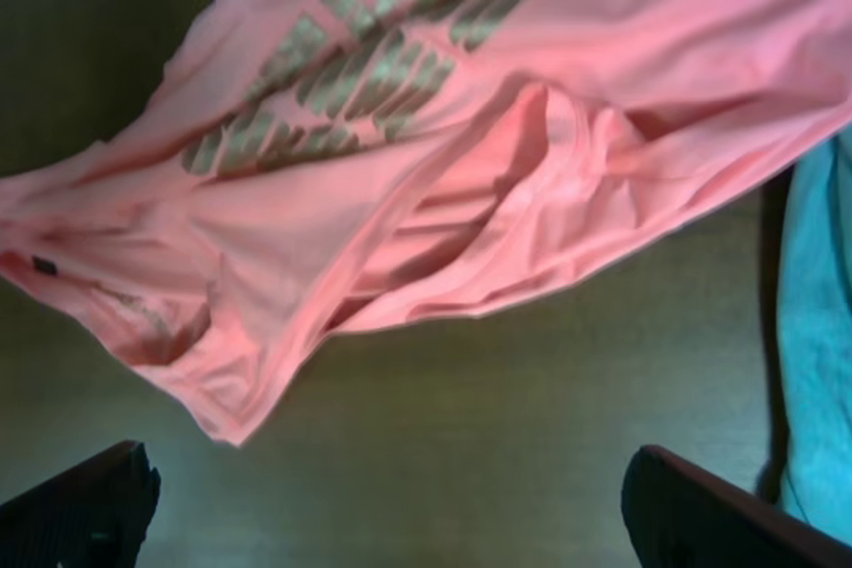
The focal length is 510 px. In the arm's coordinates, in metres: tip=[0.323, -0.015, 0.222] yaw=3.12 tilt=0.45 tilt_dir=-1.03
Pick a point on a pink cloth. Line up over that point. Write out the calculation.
Pink cloth: pixel (472, 144)
Where the gripper would land: (484, 320)
Error right in the image ≈ -0.008 m
Error up in the image ≈ 0.107 m
Image right, in the arm's axes = (cos(yaw), sin(yaw)) = (cos(3.12), sin(3.12)) = (-1.000, 0.022)
Image up, in the arm's axes = (-sin(yaw), cos(yaw)) = (-0.022, -1.000)
Move = error right × image right + error up × image up = -0.008 × (-1.000, 0.022) + 0.107 × (-0.022, -1.000) = (0.006, -0.107) m
Target = tip + move = (0.323, -0.015) + (0.006, -0.107) = (0.329, -0.122) m
Distance to move = √(0.006² + (-0.107)²) = 0.107 m
Lined up before moving (within 0.02 m)? 0.107 ≥ 0.02, so no
